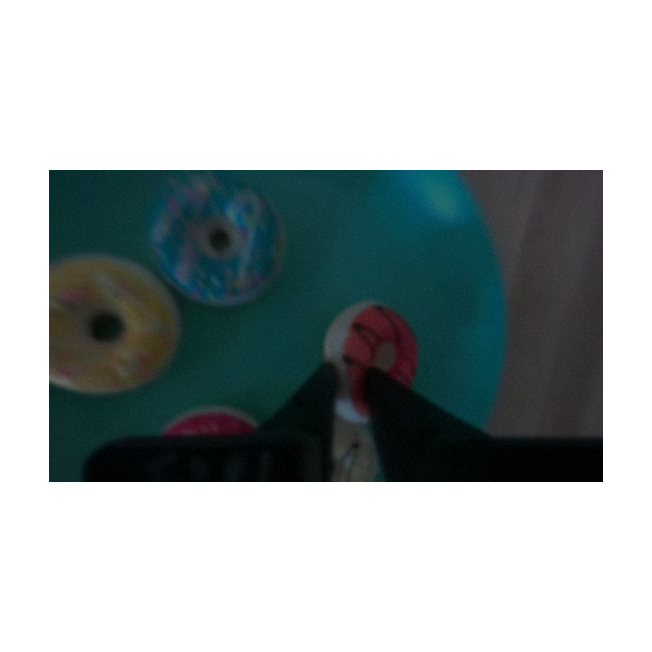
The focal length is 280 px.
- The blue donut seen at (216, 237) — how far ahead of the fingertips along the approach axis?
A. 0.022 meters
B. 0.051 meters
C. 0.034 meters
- C
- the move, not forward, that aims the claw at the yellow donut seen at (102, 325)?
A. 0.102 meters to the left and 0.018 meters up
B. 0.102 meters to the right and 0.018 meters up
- A
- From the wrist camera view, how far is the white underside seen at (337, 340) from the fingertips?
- 0.016 meters
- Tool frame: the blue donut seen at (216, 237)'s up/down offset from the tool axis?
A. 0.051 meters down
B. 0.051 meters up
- B
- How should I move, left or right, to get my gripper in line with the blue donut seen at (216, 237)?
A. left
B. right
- A
